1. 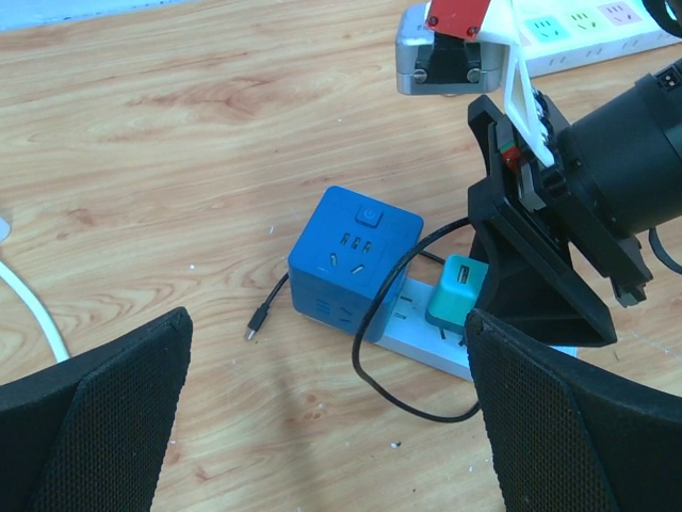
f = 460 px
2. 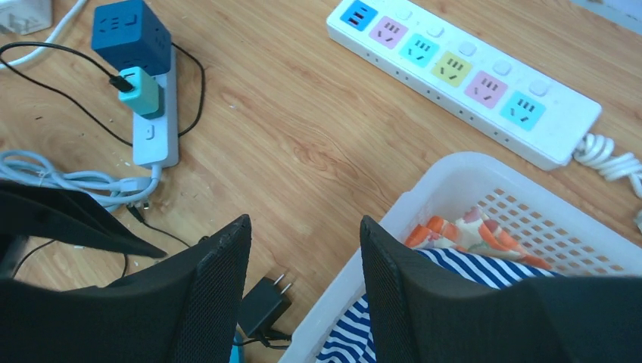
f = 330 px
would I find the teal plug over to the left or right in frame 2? left
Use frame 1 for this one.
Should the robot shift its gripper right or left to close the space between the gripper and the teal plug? right
